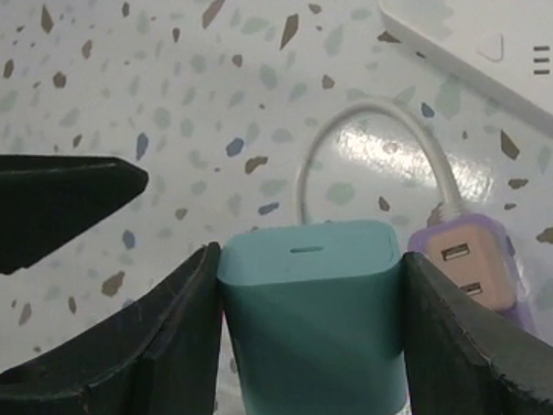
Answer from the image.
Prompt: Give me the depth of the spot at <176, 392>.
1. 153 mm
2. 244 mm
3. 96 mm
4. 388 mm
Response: 3

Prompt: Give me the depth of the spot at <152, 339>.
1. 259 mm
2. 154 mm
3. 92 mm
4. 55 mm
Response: 3

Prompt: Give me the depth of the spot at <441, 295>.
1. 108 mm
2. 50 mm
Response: 1

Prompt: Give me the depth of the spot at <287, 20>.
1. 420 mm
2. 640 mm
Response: 1

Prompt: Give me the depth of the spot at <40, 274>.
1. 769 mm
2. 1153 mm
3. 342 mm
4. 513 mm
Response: 4

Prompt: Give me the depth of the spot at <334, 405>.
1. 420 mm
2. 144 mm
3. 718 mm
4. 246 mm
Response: 2

